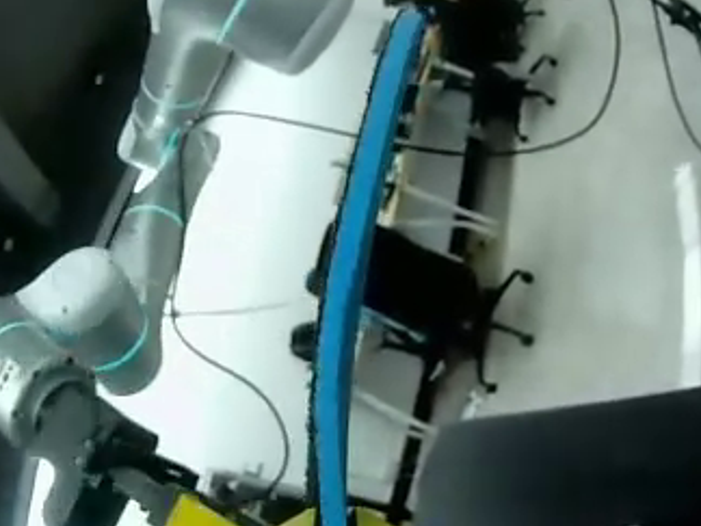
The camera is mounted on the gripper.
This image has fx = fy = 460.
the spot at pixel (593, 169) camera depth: 196.9 centimetres
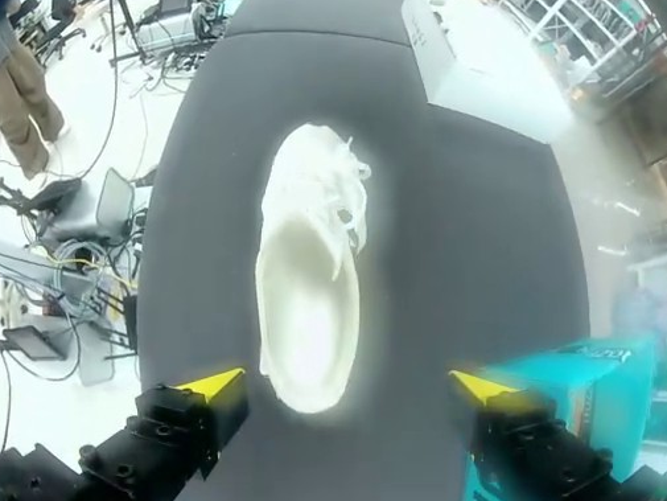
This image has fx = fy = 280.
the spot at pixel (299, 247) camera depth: 20.4 centimetres
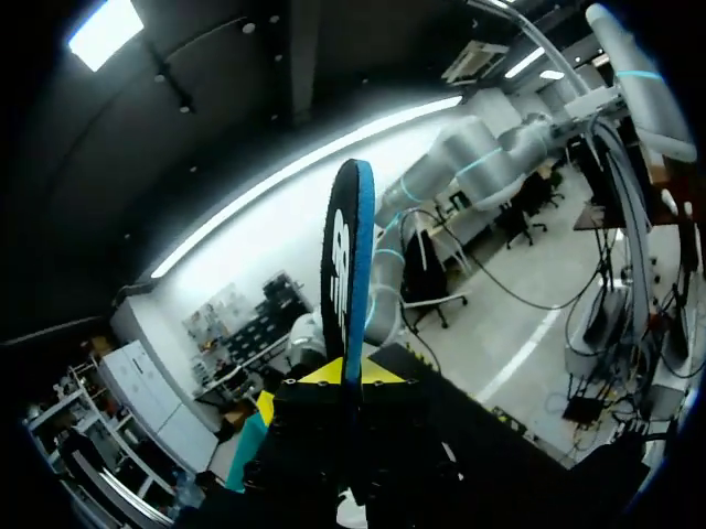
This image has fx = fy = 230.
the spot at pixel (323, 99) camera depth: 278.5 centimetres
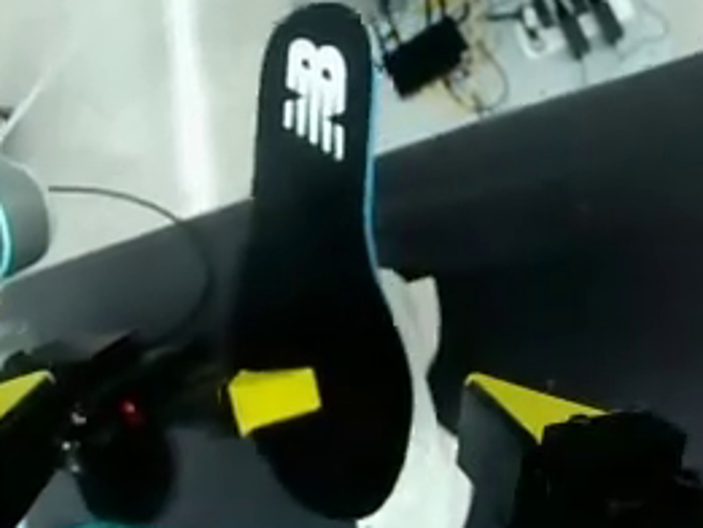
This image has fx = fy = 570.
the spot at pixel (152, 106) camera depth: 175.3 centimetres
